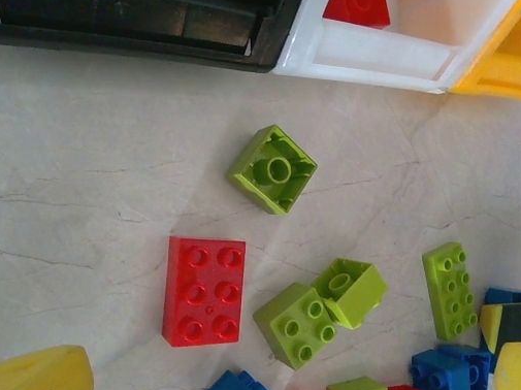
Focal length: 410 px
Question: After rotating the image 360 degrees, does the lime brick @ (296,325) appear to the left of the squarish blue brick @ (479,360)?
[1] no
[2] yes
Answer: 2

Question: To place a caption next to the squarish blue brick @ (479,360) inside the gap between the squarish blue brick @ (479,360) and the gripper, should it sit to the left or right of the squarish blue brick @ (479,360)?
[1] right
[2] left
Answer: 2

